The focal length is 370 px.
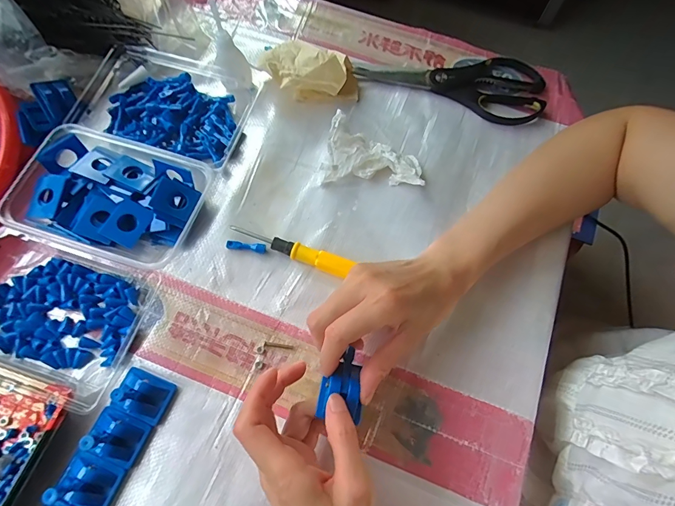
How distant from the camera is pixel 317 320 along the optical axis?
0.270 meters

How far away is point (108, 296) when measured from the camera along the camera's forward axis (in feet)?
1.129

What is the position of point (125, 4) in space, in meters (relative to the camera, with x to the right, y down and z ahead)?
(-0.254, -0.299, 0.454)

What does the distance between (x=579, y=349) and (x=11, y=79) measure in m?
0.709

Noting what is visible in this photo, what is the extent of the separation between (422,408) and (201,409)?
0.187 m

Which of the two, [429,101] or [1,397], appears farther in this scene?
[429,101]

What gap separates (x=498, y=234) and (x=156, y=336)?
0.317 m

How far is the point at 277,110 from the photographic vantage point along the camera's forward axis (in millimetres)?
421

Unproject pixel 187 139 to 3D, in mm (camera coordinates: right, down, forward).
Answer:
(-161, -122, 404)

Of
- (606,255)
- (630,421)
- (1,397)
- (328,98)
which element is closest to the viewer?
(630,421)

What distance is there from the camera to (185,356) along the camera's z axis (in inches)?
13.01

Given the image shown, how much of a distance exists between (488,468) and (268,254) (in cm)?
26.7

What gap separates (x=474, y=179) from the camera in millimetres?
398

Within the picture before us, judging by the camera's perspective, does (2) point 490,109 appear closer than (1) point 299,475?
No

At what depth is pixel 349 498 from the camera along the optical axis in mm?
229

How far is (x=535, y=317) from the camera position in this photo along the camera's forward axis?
13.28 inches

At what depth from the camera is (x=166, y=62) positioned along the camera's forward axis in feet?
1.384

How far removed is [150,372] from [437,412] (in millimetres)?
250

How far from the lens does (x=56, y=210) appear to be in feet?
1.166

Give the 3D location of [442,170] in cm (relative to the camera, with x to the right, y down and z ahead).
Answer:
(11.4, -8.9, 39.7)

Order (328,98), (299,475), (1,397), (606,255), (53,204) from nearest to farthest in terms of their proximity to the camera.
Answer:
(299,475)
(1,397)
(53,204)
(328,98)
(606,255)

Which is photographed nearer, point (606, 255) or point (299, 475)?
point (299, 475)

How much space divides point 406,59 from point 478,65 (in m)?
0.088
